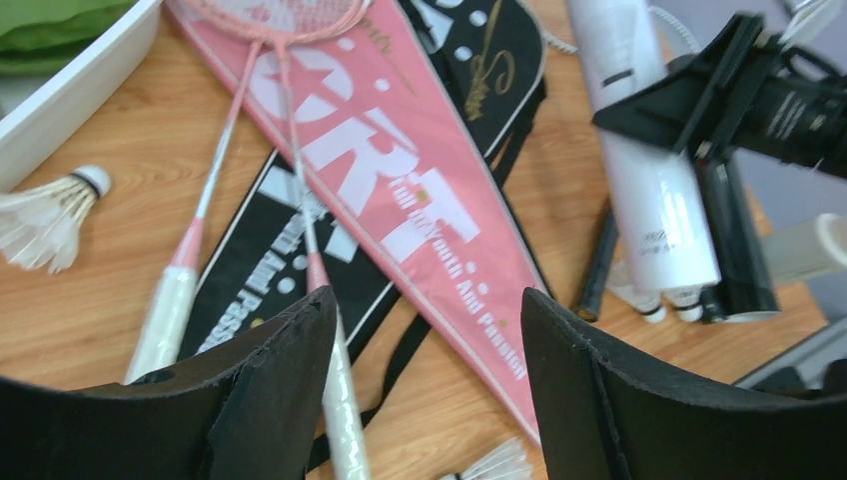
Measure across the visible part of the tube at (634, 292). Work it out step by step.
True span ≈ 8.0 cm
Edge pixels: (609, 270), (663, 317)
Span in pixels = √((663 − 609)² + (317 − 270)²) = 72 px
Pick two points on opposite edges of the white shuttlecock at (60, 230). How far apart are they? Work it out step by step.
True span ≈ 5.6 cm
Edge pixels: (45, 185), (71, 262)
Span in pixels = √((71 − 45)² + (262 − 185)²) = 81 px
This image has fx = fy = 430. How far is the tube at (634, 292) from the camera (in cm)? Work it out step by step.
Depth = focal length × true span ÷ span in pixels = 430 × 8.0 ÷ 72 = 47.8 cm
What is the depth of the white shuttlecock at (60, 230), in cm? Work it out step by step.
Depth = focal length × true span ÷ span in pixels = 430 × 5.6 ÷ 81 = 29.7 cm
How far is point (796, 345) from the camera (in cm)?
59.9
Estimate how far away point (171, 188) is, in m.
0.372
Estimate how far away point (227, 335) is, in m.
0.335
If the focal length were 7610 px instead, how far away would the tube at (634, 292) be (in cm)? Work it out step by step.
Depth = focal length × true span ÷ span in pixels = 7610 × 8.0 ÷ 72 = 845.6 cm
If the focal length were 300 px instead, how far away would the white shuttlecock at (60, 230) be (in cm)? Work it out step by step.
Depth = focal length × true span ÷ span in pixels = 300 × 5.6 ÷ 81 = 20.7 cm
